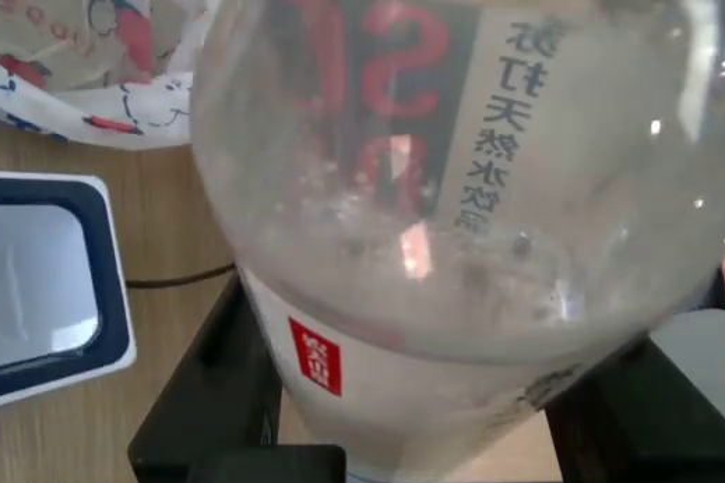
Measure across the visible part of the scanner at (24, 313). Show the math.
Actual size ≈ 8.8 cm
Opposite edges: (24, 173), (24, 397)
Size in pixels = 397 - 173 = 224 px
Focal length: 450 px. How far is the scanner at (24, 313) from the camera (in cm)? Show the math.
Depth = focal length * actual size / size in pixels = 450 * 8.8 / 224 = 17.7 cm
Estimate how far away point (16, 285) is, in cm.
17.4
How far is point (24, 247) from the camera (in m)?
0.180
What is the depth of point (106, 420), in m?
0.250
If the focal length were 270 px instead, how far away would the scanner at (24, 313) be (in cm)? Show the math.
Depth = focal length * actual size / size in pixels = 270 * 8.8 / 224 = 10.6 cm
